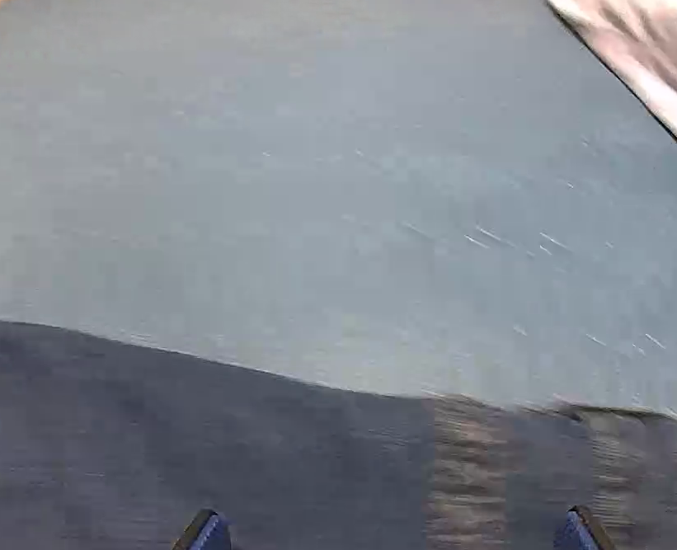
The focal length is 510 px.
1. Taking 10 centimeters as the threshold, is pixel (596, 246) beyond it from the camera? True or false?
true
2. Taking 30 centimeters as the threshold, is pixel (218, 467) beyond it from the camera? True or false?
false
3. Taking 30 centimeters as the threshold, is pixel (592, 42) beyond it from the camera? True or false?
true
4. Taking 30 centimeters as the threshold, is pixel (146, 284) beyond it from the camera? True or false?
false
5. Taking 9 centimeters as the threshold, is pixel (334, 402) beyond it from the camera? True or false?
true
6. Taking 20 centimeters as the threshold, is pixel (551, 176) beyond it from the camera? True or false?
true
